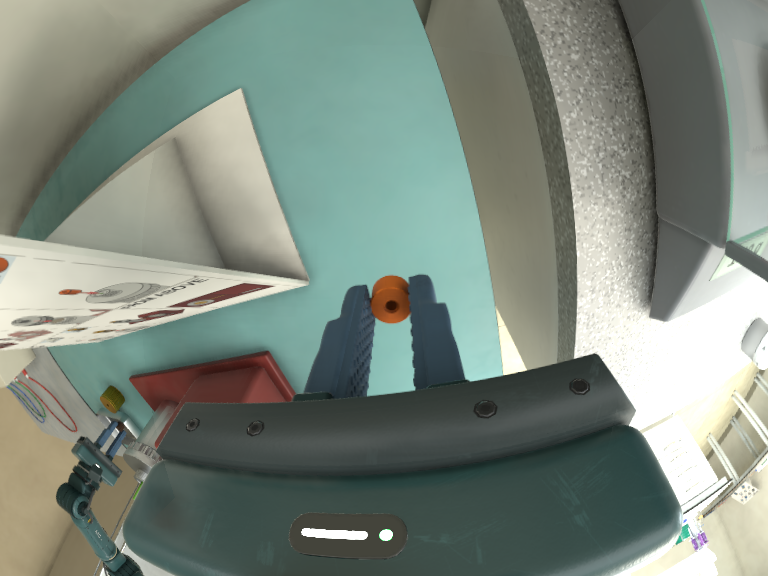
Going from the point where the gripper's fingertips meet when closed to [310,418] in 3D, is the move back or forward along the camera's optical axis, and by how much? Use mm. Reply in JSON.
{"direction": "back", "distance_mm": 90}

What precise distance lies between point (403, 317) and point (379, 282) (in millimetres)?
21

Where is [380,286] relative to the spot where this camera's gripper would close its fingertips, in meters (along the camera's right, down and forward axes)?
(-0.005, -0.005, -0.007)

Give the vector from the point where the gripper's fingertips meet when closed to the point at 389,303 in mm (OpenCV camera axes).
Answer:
(-1, 3, 1)

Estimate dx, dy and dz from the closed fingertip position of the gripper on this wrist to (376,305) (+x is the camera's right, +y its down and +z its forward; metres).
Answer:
(-0.007, 0.003, -0.007)

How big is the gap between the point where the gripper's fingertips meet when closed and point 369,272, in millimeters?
134

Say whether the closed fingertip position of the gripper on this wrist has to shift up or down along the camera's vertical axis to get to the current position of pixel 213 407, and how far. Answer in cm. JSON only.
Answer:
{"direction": "down", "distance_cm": 2.7}

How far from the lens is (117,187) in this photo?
158mm

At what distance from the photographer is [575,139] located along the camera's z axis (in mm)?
165

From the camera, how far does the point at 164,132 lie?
22.4 cm

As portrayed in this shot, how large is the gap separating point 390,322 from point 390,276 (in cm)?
2.2

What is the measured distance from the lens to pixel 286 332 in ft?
1.050

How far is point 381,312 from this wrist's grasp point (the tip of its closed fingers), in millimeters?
10

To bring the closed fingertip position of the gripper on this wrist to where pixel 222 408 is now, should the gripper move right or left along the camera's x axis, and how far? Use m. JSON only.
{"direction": "left", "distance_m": 0.046}

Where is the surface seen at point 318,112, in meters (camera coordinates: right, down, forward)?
(-0.053, -0.143, 0.220)

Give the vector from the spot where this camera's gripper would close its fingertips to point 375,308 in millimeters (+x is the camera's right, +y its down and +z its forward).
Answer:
(-8, 5, -6)

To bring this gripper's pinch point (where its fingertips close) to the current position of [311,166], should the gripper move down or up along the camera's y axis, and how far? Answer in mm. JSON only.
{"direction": "up", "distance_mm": 107}

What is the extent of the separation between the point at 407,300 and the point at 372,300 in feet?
0.053

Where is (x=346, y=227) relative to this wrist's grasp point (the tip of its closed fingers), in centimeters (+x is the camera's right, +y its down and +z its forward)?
(-3.6, -5.7, 11.3)

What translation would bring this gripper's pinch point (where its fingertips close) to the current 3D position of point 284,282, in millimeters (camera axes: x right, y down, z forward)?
(-84, -9, 89)
